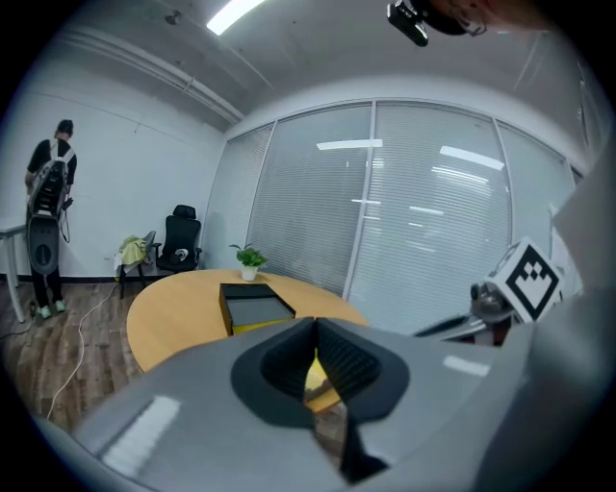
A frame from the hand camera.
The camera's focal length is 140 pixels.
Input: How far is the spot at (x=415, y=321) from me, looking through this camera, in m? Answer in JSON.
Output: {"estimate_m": 0.764}
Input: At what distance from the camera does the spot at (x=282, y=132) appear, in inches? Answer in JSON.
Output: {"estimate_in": 53.1}
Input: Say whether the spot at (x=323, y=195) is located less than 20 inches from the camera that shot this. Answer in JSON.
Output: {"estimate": false}
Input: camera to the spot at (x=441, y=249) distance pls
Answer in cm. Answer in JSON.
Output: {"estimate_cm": 72.9}
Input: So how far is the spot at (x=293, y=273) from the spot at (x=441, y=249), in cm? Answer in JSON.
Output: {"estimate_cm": 107.9}
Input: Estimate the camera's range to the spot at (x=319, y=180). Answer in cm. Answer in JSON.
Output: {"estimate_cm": 112.2}
